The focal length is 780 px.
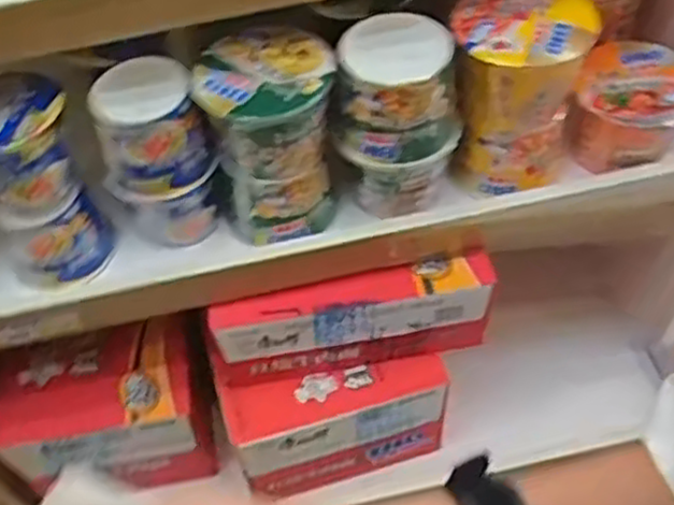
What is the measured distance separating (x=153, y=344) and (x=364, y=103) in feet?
1.568

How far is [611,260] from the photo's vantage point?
124.4 cm

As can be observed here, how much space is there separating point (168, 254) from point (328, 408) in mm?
287

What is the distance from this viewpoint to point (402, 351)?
40.25 inches

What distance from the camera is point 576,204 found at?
37.27 inches

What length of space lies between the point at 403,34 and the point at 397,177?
0.155m

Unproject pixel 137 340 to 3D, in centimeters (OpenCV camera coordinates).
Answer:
(-27.2, 11.9, 105.2)

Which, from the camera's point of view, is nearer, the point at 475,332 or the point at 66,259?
the point at 66,259

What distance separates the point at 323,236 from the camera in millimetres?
918

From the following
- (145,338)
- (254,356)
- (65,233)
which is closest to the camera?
(65,233)

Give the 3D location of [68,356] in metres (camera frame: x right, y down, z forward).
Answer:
(-0.379, 0.146, 1.088)

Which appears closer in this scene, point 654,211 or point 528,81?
point 528,81

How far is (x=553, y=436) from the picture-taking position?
49.32 inches

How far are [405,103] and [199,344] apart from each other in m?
0.496

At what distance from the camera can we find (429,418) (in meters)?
1.088

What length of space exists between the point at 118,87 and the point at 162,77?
0.048 metres

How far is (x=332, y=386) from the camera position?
1018mm

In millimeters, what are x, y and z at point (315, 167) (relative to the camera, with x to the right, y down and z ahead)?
(-25, -98, 894)

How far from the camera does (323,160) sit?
35.63 inches

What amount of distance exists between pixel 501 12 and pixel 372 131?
0.623 ft

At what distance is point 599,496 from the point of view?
1.100 metres

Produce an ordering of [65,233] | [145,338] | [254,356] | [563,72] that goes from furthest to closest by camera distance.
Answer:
[145,338] → [254,356] → [65,233] → [563,72]
